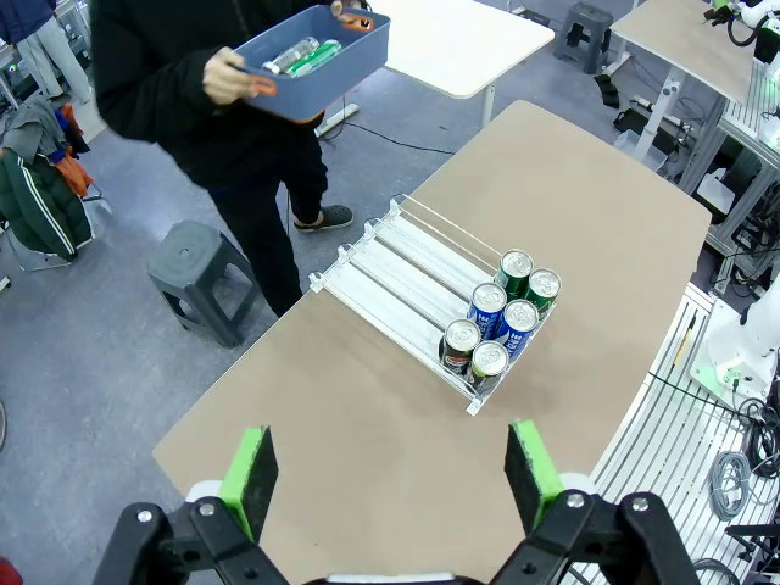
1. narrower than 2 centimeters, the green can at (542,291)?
no
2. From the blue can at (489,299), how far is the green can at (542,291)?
Measured in 3D, the distance from the blue can at (489,299) to the green can at (542,291) is 8.5 centimeters.
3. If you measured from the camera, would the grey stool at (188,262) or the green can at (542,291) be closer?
Weighing the grey stool at (188,262) against the green can at (542,291) for camera distance, the nearer is the green can.
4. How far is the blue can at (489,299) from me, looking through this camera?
Along the camera's viewing axis, the blue can at (489,299) is 62.9 centimeters out.
